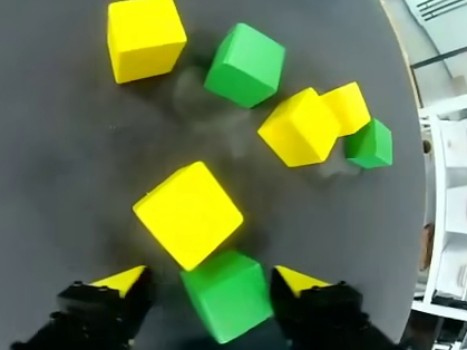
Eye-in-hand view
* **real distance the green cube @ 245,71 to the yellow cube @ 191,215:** 6.6cm
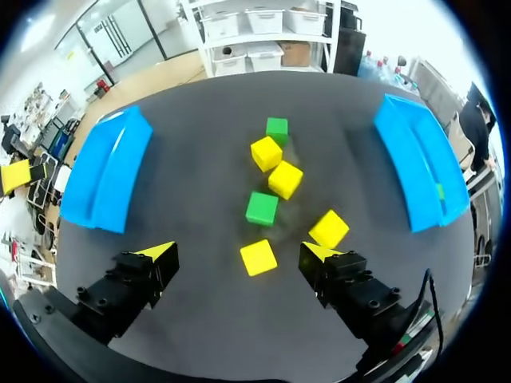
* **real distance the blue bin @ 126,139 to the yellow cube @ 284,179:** 25.6cm
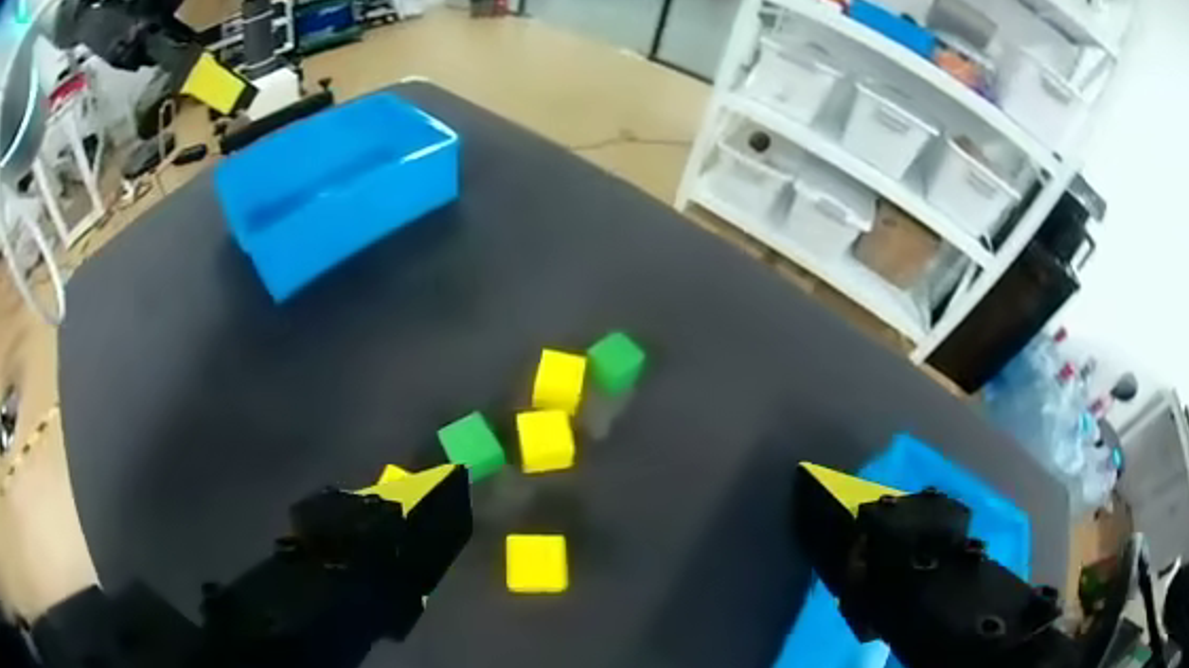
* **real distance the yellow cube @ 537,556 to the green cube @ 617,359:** 14.4cm
